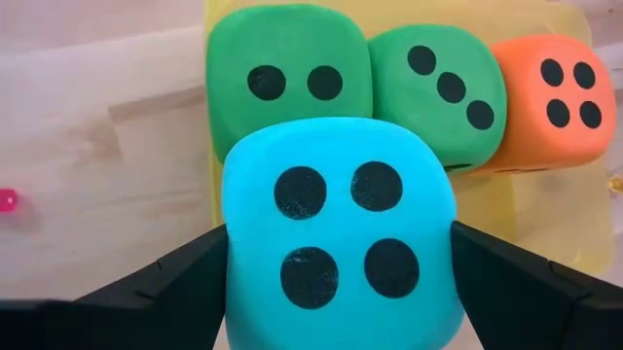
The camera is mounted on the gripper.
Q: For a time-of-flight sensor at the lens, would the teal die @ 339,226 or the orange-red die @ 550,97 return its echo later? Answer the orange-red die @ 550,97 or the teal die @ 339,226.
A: the orange-red die
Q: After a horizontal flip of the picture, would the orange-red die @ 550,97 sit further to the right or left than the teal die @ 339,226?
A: left
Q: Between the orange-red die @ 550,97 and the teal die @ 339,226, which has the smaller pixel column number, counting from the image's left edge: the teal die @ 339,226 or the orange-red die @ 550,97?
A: the teal die
